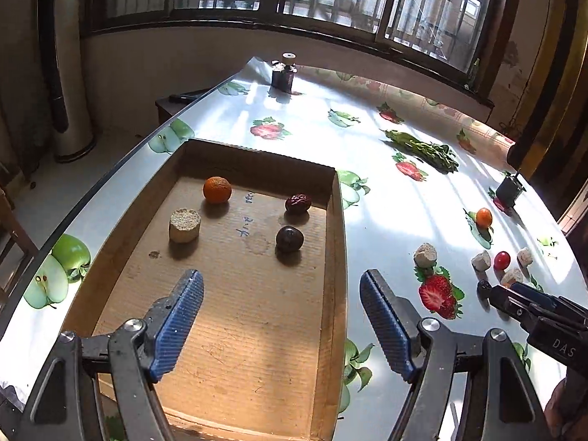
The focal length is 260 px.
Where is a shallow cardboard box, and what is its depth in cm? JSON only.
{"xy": [327, 298], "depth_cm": 21.4}
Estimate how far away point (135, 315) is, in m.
0.176
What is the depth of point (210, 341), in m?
0.176
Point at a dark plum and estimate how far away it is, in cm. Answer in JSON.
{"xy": [289, 239], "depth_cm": 24.7}
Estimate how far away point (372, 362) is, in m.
0.181
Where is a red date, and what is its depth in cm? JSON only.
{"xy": [298, 203], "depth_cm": 28.6}
